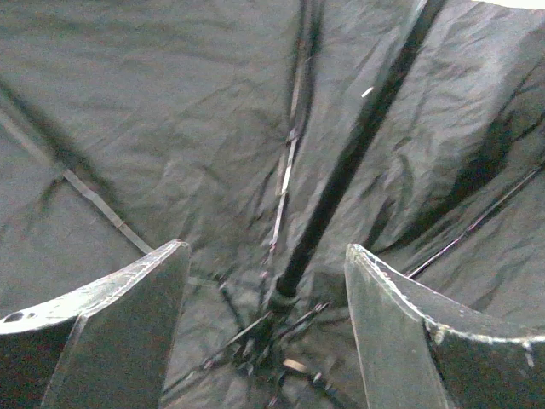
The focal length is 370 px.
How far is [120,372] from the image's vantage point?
0.088 m

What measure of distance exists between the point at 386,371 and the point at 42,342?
3.01 inches

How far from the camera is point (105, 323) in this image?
0.081 m

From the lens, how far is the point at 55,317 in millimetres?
72

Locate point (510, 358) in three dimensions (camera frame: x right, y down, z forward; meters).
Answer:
(0.029, 0.019, 0.044)

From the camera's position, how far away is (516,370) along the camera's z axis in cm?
4.5

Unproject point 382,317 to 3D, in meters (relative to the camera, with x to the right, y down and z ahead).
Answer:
(0.029, 0.029, 0.094)

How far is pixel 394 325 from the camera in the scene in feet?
0.278

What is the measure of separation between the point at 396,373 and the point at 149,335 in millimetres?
68

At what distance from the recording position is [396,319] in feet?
0.275

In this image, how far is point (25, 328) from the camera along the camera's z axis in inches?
2.42

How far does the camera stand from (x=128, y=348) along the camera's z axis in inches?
3.63

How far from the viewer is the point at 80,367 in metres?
0.071

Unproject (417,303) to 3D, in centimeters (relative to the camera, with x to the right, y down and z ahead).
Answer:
(3.3, 2.3, 8.3)
